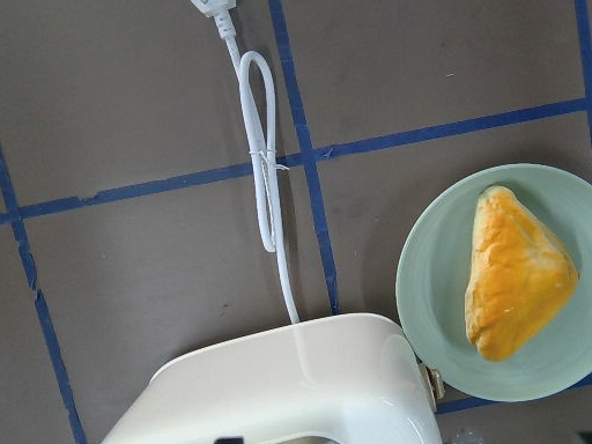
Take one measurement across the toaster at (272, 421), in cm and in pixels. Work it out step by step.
Actual size ≈ 20.7 cm
Endpoints: (118, 421), (435, 421)
Apparent size = 435 - 118 = 317 px
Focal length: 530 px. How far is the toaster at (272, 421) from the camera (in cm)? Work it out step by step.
Distance from the camera = focal length · actual size / apparent size = 530 · 20.7 / 317 = 34.6 cm
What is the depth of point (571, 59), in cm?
43.0
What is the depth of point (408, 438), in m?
0.31
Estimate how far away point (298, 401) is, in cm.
31.5
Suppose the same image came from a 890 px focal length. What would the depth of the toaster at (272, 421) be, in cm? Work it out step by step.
Distance from the camera = focal length · actual size / apparent size = 890 · 20.7 / 317 = 58.1 cm
